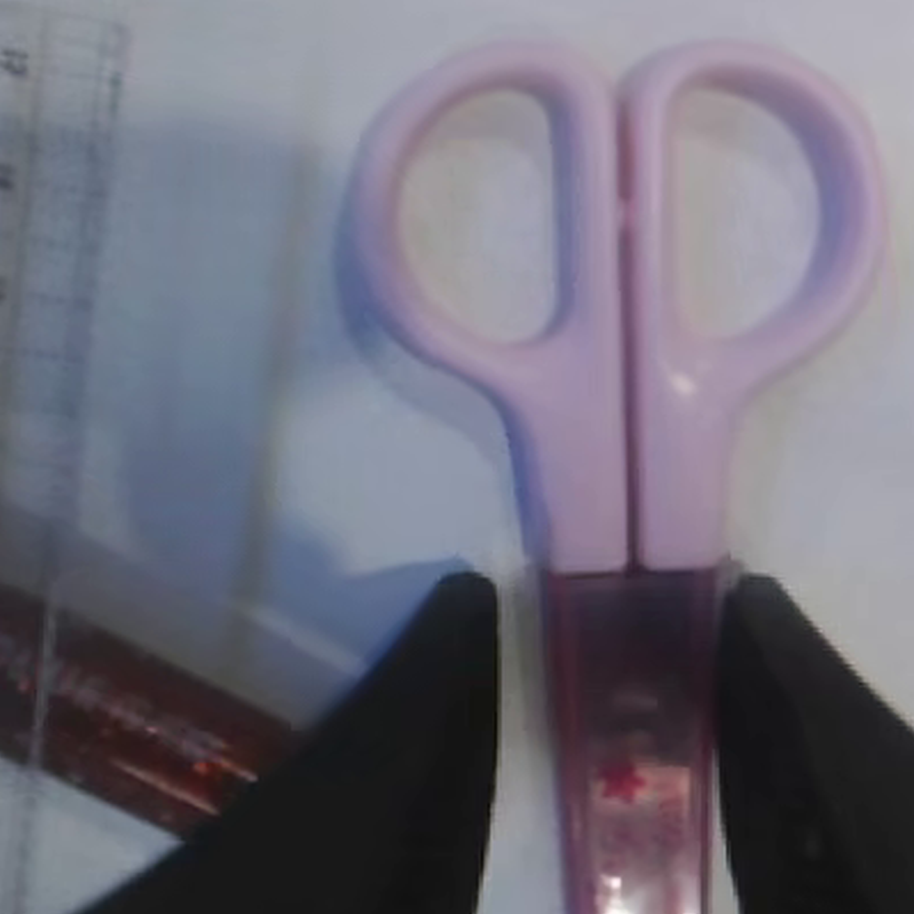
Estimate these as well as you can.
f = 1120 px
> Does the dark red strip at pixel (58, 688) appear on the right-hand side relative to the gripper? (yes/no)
No
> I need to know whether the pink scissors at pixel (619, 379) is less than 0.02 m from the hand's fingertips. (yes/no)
No
